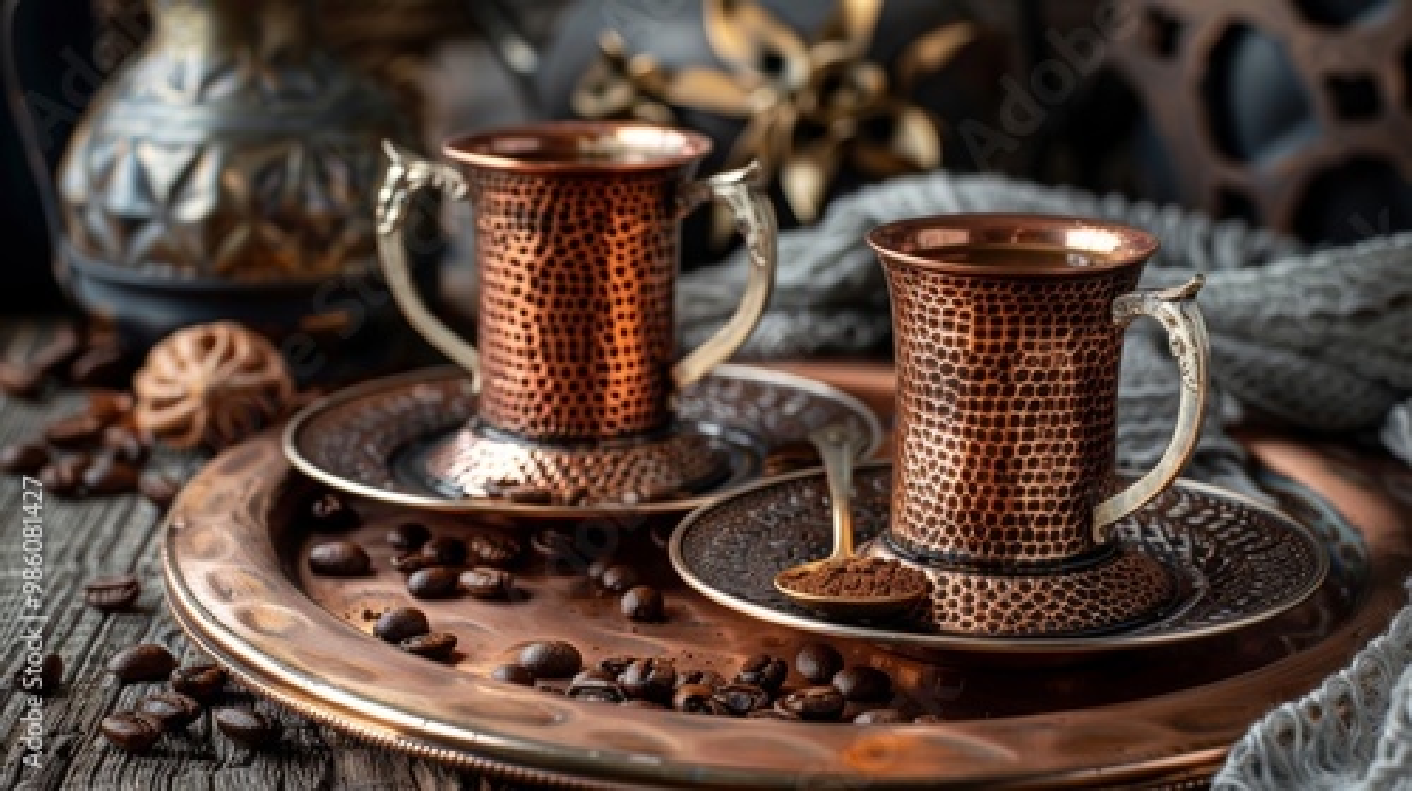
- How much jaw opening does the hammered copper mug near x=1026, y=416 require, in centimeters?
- It's about 5.6 centimeters across.
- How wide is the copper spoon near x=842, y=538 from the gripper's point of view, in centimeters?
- 2.9 centimeters wide.
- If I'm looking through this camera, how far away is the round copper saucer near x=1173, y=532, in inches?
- About 24.5 inches.
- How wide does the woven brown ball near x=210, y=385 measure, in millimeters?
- roughly 36 millimeters
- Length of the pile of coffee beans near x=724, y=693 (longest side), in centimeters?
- About 8.0 centimeters, I think.
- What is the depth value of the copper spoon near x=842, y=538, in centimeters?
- 60.9 centimeters or so.
